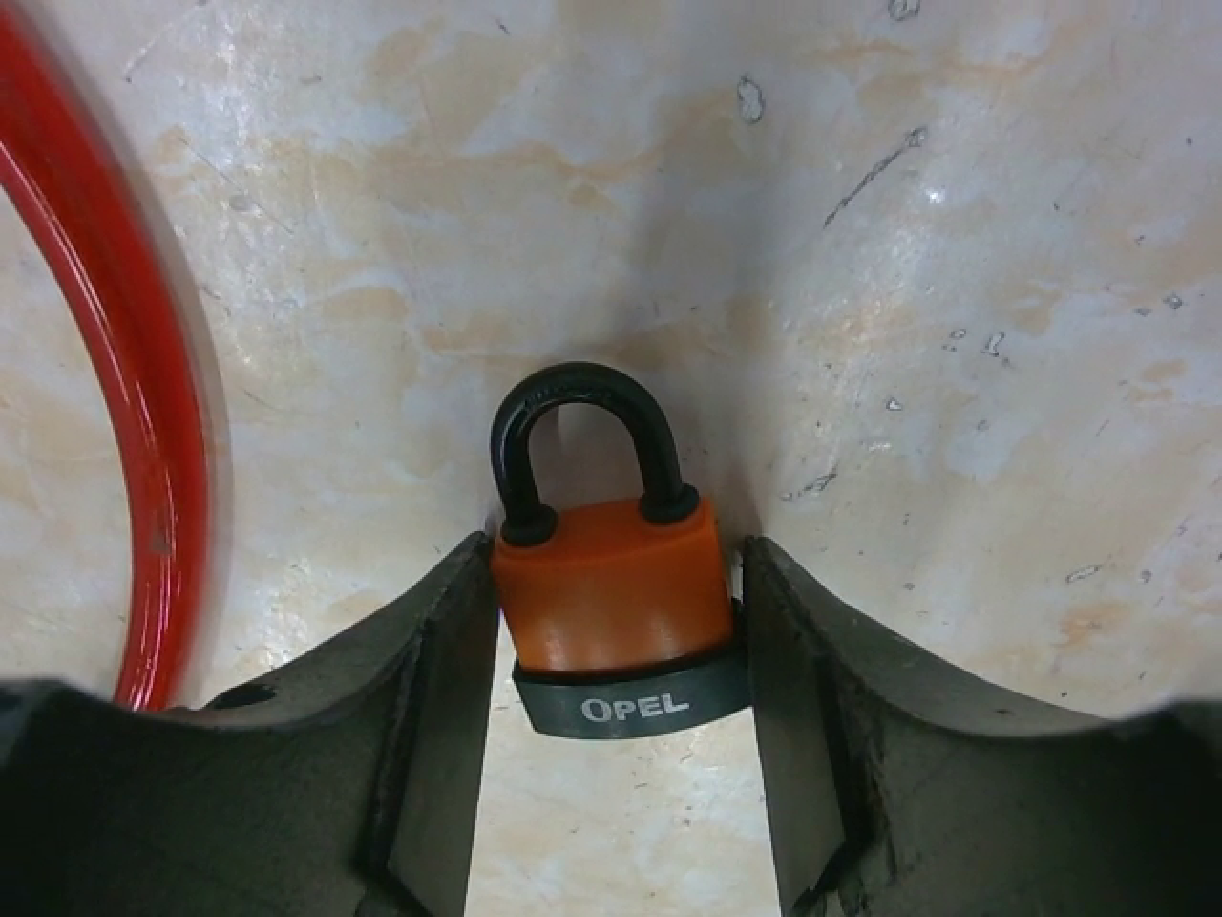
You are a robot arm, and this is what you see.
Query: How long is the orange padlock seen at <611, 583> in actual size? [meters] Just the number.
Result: 0.071
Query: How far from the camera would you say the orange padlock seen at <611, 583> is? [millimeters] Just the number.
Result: 129
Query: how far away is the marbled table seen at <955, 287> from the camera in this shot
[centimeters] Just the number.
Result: 12.1
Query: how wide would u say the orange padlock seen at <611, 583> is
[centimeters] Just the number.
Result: 4.0
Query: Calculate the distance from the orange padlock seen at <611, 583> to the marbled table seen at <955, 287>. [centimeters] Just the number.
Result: 7.5
